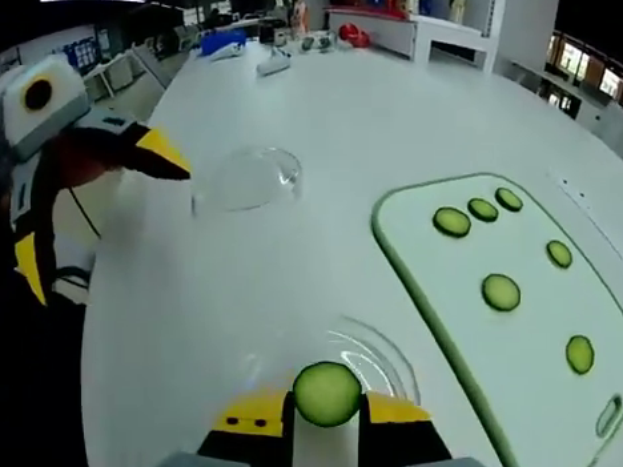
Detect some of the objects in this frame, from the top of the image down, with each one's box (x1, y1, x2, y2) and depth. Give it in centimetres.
blue box: [200, 29, 248, 56], 86.3 cm
clear glass bowl: [192, 146, 302, 216], 27.5 cm
clear glass bowl: [245, 315, 421, 404], 15.6 cm

